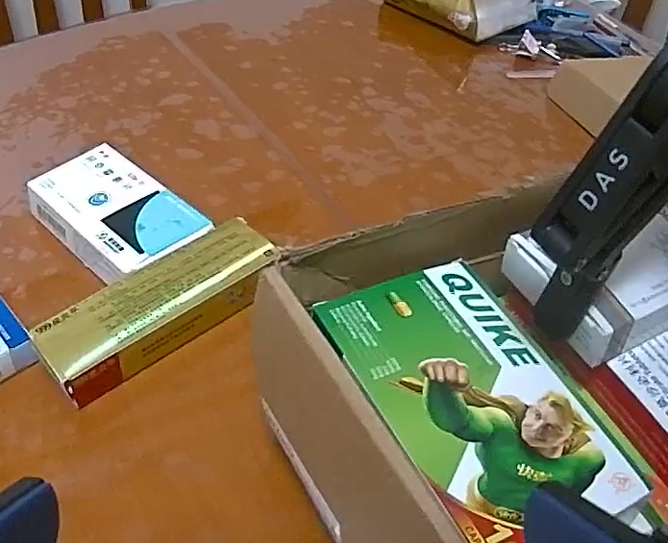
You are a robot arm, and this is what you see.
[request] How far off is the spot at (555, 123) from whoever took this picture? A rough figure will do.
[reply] approximately 53 cm
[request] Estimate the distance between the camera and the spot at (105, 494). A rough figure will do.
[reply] approximately 28 cm
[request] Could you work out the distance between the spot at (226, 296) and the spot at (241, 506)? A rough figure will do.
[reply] approximately 11 cm
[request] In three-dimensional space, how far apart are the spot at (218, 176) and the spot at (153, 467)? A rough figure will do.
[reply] approximately 21 cm
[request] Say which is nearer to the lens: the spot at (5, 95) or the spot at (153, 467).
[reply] the spot at (153, 467)
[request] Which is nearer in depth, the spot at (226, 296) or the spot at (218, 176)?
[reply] the spot at (226, 296)
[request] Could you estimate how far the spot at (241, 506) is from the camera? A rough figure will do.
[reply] approximately 28 cm
